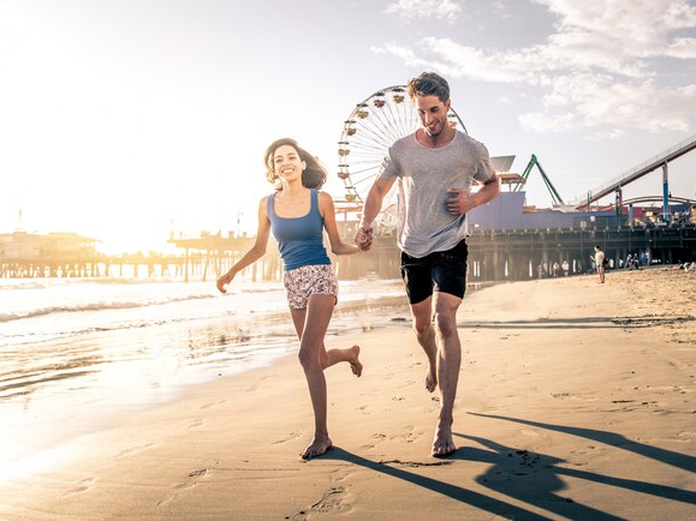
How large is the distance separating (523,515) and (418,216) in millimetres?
1890

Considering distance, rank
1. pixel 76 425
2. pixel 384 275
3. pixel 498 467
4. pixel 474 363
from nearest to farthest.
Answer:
pixel 498 467, pixel 76 425, pixel 474 363, pixel 384 275

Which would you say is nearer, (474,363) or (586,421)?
(586,421)

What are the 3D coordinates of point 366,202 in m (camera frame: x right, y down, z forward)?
(0.12, -0.38, 3.77)

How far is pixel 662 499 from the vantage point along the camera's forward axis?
218 cm

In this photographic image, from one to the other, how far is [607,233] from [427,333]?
50.4 metres

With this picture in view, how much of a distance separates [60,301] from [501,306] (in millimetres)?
18012

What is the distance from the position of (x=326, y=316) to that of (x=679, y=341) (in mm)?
4653

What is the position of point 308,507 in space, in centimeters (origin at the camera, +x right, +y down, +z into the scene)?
(-16, 99, 231)

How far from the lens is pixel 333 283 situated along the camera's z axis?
11.1 ft

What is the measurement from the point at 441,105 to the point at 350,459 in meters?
2.11

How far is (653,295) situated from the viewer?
14543mm

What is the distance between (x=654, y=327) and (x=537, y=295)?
12.2m

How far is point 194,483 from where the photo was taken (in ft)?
8.75

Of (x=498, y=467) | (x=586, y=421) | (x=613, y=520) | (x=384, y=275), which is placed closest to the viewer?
(x=613, y=520)

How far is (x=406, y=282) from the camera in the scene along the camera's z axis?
12.2 feet

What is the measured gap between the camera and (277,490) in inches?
98.9

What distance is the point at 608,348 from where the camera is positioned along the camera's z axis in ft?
19.8

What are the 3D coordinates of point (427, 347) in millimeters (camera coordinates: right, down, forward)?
(543, 597, 3946)

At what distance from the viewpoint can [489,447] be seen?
297 centimetres

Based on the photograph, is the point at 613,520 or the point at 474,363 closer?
the point at 613,520

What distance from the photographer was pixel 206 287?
146ft
